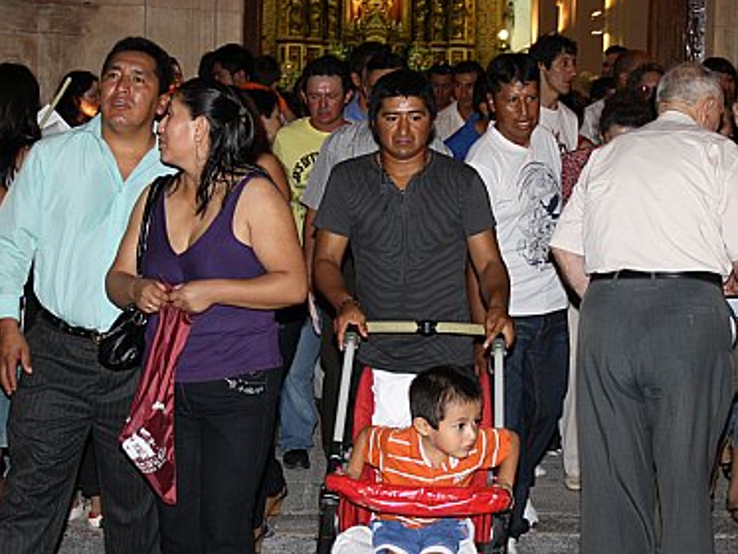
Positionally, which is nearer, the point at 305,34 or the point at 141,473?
the point at 141,473

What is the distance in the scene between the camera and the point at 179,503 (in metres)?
5.81

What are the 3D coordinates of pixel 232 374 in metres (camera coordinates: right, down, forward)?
(-0.46, 0.33, 5.71)

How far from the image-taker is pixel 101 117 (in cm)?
632

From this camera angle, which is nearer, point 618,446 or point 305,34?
point 618,446

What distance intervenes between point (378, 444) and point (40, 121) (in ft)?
11.1

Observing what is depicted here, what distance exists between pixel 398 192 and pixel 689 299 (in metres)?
1.39

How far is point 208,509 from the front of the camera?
5730mm

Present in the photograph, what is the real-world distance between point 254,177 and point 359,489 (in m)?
1.11

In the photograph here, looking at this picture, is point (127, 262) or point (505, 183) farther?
point (505, 183)

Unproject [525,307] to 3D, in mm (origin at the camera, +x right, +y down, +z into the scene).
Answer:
(707, 138, 7669)

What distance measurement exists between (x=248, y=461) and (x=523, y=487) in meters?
2.26

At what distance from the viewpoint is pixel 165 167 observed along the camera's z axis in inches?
250

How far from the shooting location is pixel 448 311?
674 cm

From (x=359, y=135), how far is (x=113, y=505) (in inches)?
116

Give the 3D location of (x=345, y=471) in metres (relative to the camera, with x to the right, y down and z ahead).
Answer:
(-0.08, 0.68, 5.91)

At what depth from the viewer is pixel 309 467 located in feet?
31.6

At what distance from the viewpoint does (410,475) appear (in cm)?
575

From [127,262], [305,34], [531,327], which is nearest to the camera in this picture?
[127,262]

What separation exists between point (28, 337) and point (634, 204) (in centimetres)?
228

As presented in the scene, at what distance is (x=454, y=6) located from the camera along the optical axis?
123 feet

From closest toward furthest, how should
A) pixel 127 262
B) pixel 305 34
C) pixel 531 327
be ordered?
pixel 127 262
pixel 531 327
pixel 305 34

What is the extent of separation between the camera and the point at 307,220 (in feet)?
29.0
